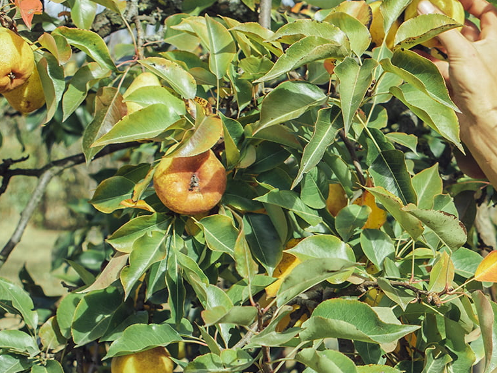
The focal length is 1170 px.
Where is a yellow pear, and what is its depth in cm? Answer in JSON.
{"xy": [190, 183], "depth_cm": 111.4}
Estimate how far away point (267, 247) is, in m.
1.179
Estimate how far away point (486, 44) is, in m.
1.252
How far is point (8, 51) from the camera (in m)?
1.179
